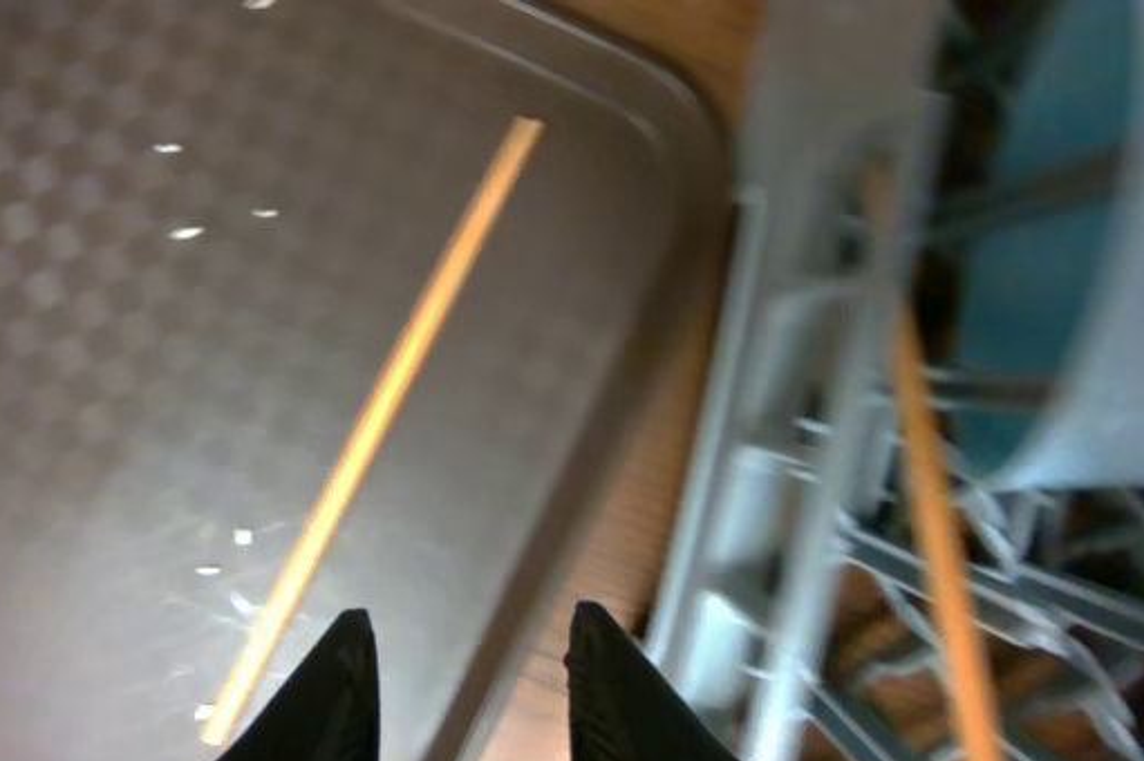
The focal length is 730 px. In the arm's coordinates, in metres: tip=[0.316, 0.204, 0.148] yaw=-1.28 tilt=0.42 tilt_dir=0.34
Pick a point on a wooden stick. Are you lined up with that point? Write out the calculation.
Wooden stick: pixel (460, 256)
Where the gripper would land: (485, 497)
Error right in the image ≈ -0.010 m
Error up in the image ≈ 0.082 m
Image right, in the arm's axes = (cos(yaw), sin(yaw)) = (cos(-1.28), sin(-1.28)) = (0.287, -0.958)
Image up, in the arm's axes = (-sin(yaw), cos(yaw)) = (0.958, 0.287)
Move = error right × image right + error up × image up = -0.010 × (0.287, -0.958) + 0.082 × (0.958, 0.287) = (0.076, 0.033) m
Goal = tip + move = (0.316, 0.204) + (0.076, 0.033) = (0.392, 0.237) m
Length of the move = √(0.076² + 0.033²) = 0.083 m
Lined up (within 0.02 m)? 0.083 ≥ 0.02, so no
